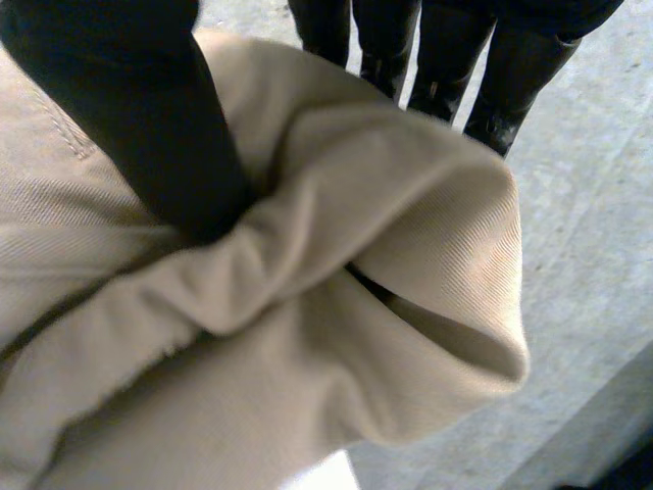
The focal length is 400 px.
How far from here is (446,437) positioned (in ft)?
2.73

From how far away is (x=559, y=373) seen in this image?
830mm

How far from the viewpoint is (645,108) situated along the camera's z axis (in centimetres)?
61.5

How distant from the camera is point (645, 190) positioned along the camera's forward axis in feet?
2.24

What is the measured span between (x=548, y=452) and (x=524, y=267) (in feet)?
1.85

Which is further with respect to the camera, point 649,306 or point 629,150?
point 649,306

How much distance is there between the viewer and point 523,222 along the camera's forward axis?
0.65 metres

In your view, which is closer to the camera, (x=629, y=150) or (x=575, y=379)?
(x=629, y=150)

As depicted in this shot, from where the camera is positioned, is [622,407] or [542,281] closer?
[542,281]

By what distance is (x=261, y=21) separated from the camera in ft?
1.47

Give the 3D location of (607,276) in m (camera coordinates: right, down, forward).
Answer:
(0.533, 0.064, 0.745)

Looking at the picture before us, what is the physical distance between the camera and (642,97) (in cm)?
60.6

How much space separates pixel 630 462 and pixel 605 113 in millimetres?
960

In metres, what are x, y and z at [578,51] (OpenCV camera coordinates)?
(0.354, -0.264, 0.553)

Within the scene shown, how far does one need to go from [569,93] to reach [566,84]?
15 mm

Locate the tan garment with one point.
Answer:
(337,336)

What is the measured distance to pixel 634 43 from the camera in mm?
566

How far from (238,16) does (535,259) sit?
1.936ft
